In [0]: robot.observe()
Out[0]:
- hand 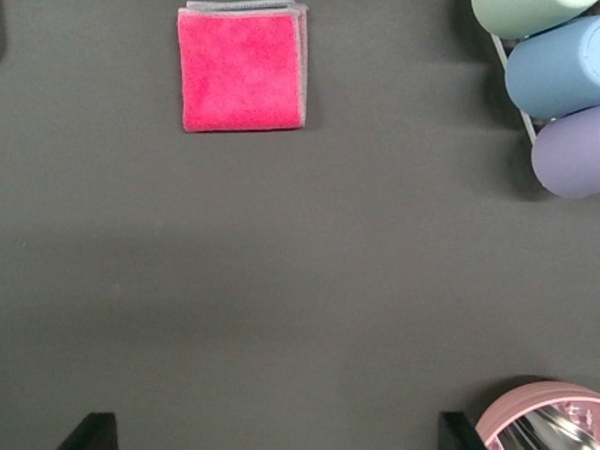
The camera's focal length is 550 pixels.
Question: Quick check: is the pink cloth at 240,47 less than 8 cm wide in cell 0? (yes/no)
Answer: no

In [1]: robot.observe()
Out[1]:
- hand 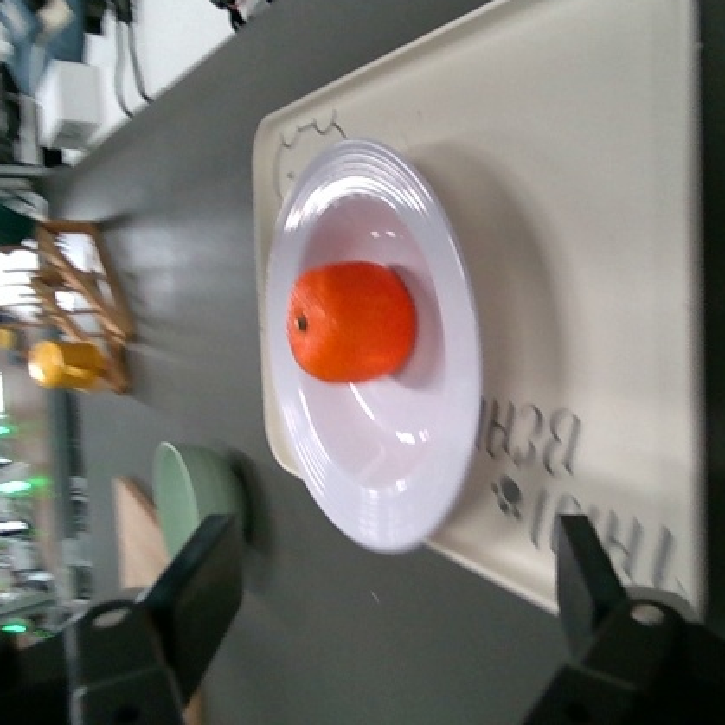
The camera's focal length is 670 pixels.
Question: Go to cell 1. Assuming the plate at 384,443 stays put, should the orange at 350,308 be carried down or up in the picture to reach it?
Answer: down

